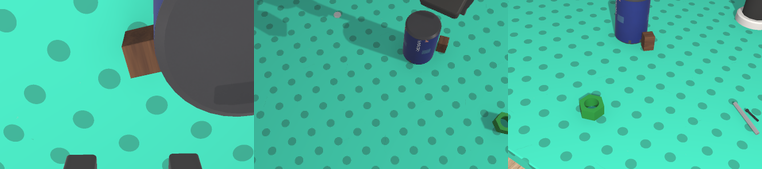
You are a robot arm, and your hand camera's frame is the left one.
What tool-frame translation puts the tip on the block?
Right by 5 mm / up by 2 mm / forward by 111 mm.
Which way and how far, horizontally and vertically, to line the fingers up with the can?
Right by 43 mm / up by 40 mm.
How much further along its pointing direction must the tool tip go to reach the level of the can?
Approx. 33 mm.
